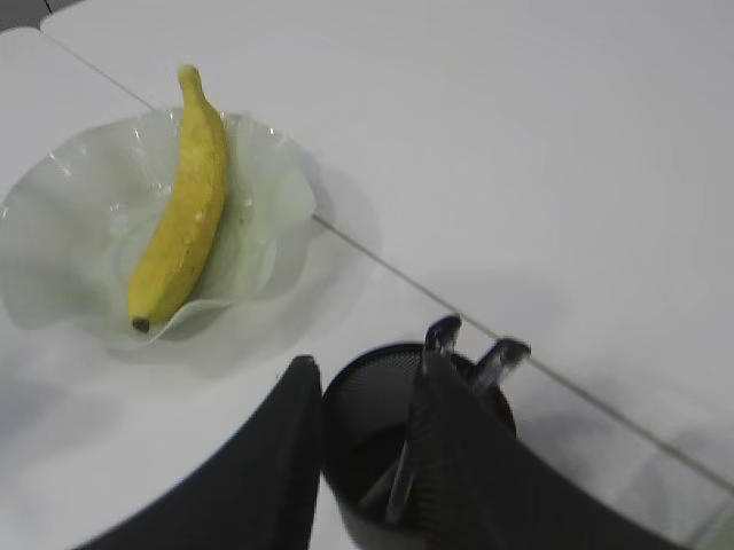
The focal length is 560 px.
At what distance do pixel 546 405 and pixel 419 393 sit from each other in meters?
0.263

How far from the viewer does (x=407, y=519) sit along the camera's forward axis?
0.718ft

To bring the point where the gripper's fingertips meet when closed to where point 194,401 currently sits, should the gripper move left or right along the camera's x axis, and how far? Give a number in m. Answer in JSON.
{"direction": "left", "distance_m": 0.109}

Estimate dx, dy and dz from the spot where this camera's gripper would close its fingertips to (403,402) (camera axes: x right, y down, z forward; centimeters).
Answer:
(1.8, 5.1, 16.7)

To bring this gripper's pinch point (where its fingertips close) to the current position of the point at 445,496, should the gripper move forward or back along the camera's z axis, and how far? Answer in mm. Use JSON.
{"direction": "back", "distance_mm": 36}

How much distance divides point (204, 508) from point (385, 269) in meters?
0.348

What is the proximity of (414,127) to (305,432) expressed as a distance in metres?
0.449

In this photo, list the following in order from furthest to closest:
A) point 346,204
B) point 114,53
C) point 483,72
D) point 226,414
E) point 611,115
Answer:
point 114,53
point 483,72
point 611,115
point 346,204
point 226,414

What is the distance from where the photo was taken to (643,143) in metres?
0.483

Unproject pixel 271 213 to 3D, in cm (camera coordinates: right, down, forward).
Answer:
(-7.5, -3.1, 42.9)

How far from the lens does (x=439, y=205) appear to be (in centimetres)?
45.1

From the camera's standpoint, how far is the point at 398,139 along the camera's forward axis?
19.95 inches

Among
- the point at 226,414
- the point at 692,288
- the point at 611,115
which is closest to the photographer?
the point at 226,414

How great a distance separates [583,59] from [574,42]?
30mm

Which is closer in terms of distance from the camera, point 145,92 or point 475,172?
point 475,172

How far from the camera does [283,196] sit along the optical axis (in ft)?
1.355

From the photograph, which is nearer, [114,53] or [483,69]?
[483,69]

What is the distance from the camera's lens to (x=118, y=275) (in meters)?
0.419

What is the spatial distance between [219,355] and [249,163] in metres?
0.156

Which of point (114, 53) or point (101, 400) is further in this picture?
point (114, 53)

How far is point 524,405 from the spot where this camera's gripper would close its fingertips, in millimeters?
248

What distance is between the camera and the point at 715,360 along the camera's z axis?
0.352 m

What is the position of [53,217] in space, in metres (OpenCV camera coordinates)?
(-0.231, -0.027, 0.416)

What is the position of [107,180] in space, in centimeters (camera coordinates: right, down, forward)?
(-20.6, -5.8, 44.6)

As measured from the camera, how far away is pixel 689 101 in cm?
51.4

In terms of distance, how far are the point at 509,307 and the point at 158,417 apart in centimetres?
23.8

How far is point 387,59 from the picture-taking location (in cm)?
59.0
